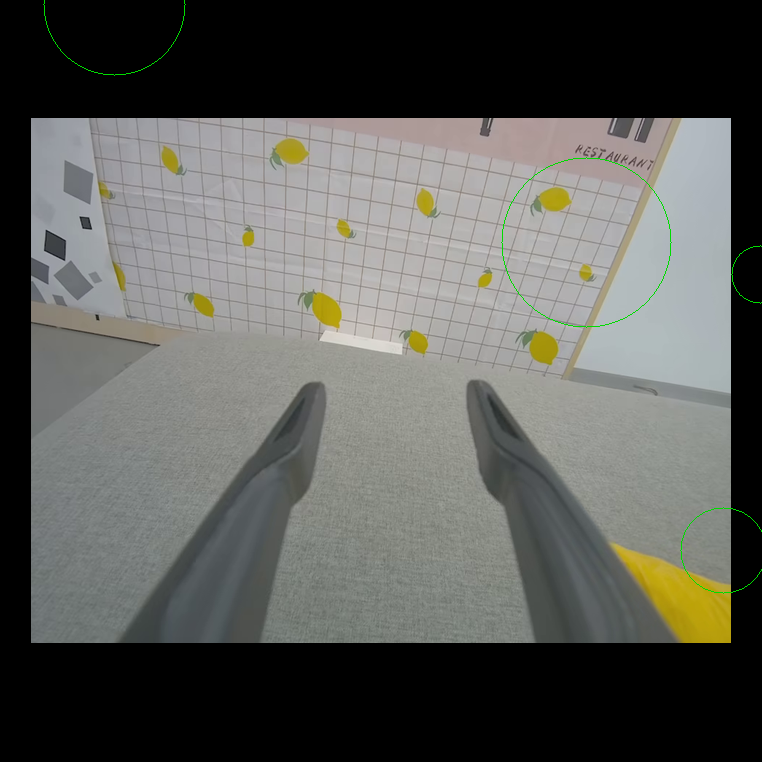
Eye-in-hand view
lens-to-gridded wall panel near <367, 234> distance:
822 mm.
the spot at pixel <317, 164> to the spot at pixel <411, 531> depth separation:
521 mm.
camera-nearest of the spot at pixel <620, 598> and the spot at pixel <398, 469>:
The spot at pixel <620, 598>.
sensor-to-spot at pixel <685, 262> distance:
929 mm.
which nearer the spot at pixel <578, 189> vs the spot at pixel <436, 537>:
The spot at pixel <436, 537>.
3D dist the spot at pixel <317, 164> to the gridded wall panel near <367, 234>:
180 mm.
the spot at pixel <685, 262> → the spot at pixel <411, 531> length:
1155 mm.
